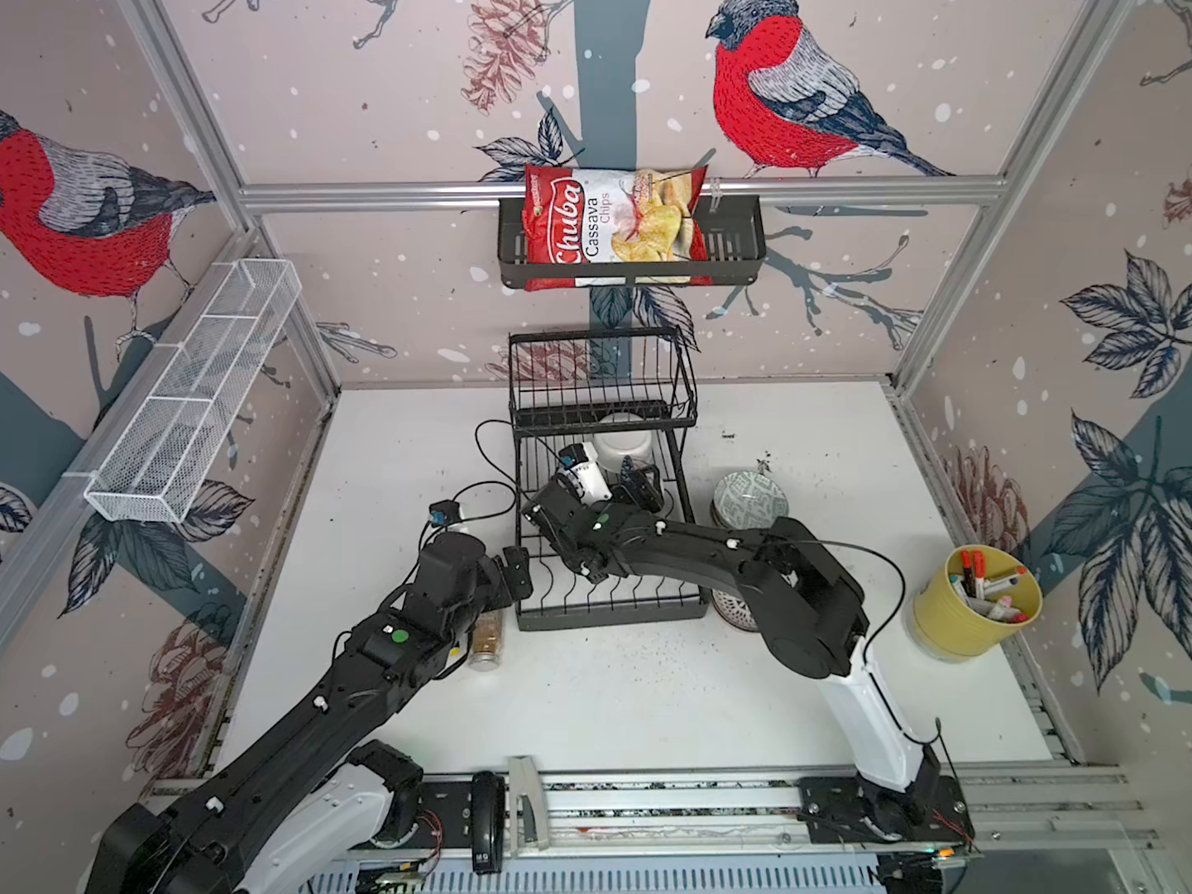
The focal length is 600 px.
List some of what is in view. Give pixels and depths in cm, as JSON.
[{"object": "red cassava chips bag", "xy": [572, 216], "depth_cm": 89.3}]
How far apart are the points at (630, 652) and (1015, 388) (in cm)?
72.3
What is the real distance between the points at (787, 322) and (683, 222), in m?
0.387
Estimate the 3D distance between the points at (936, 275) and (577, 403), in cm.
69.0
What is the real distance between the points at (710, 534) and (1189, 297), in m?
0.594
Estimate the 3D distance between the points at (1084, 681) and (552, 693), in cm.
73.6
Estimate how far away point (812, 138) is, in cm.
91.1
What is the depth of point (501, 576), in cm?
73.1
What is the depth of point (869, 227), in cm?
102.3
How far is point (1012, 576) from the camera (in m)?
0.805
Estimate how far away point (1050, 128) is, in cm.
85.7
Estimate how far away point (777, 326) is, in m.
1.199
